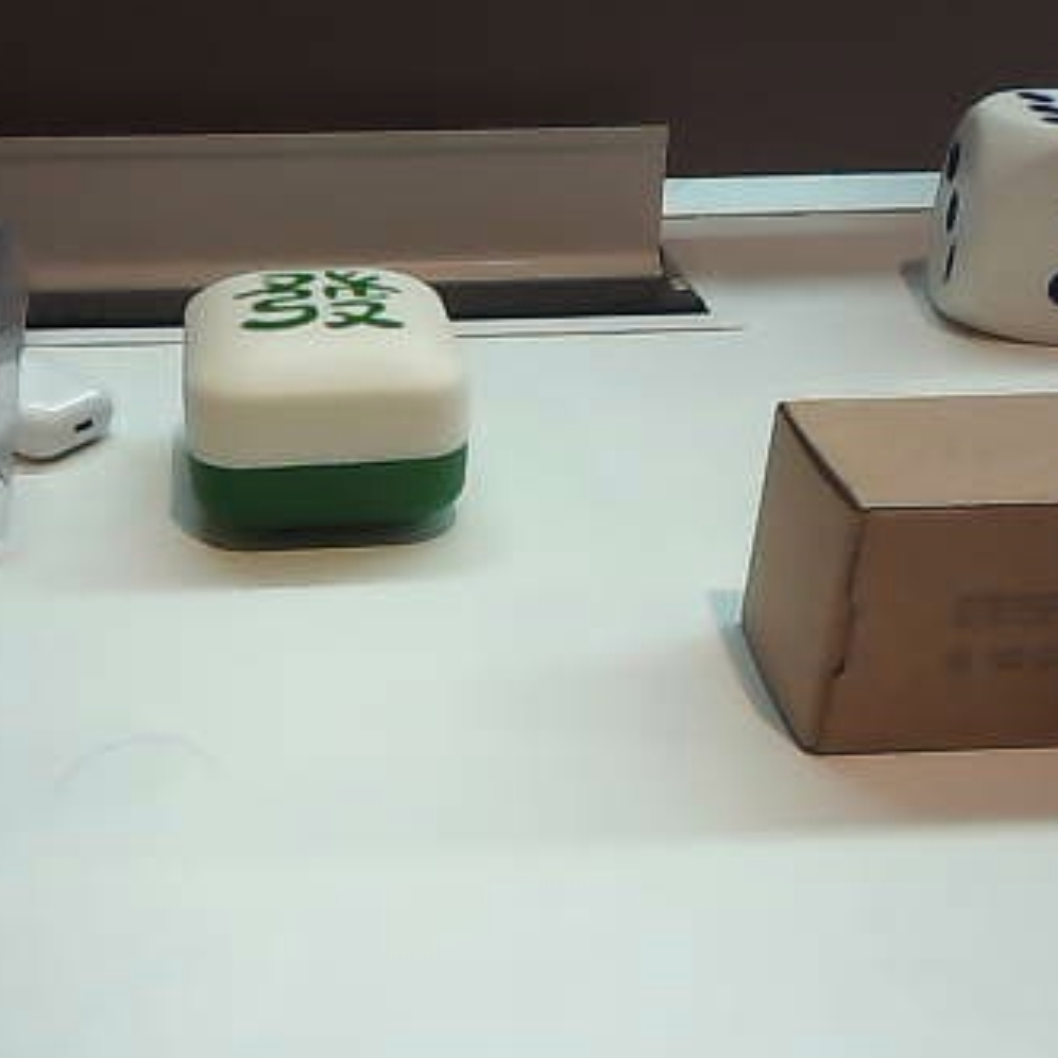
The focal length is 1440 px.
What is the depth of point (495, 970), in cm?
29.7
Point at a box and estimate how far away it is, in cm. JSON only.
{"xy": [983, 568], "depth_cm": 33.0}
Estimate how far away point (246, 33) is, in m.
0.65
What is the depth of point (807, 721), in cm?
35.5
